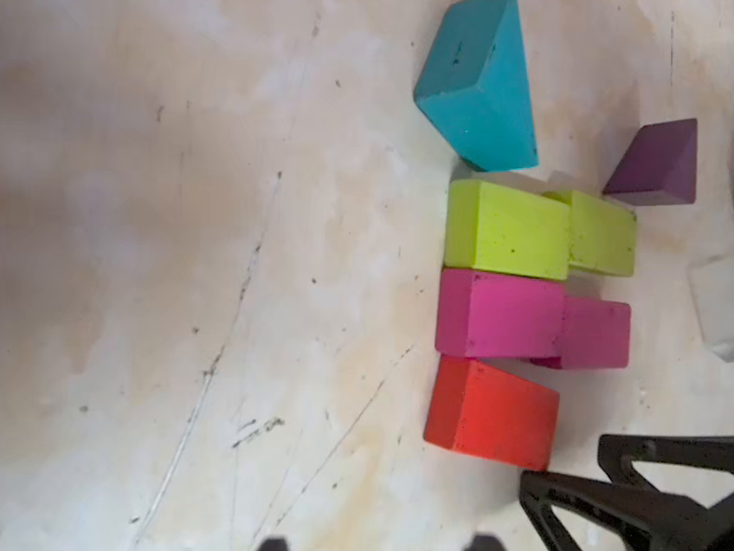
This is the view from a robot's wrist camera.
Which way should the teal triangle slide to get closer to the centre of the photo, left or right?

left

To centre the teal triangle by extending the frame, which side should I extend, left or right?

right

